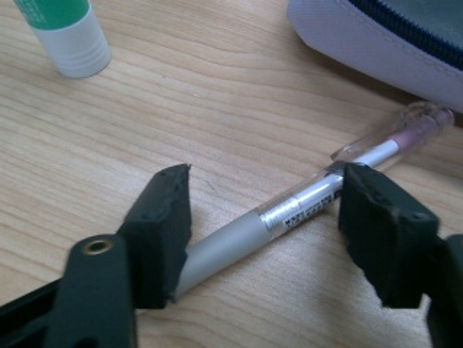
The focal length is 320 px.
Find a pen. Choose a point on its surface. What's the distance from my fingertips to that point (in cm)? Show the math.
Where the fingertips would meet: pixel (265, 192), depth ≈ 11.2 cm
Pen: pixel (423, 119), depth ≈ 12.4 cm
Forward = object depth - fingertip depth = 12.4 - 11.2 = 1.2 cm
Right of the fingertips ≈ 6.3 cm
Down from the fingertips ≈ -2.8 cm
Total distance = sqrt(forward^2 + right^2 + down^2) = sqrt(1.2^2 + 6.3^2 + (-2.8)^2) = 7.0 cm
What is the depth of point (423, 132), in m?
0.121
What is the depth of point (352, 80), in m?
0.141
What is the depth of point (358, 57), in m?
0.121
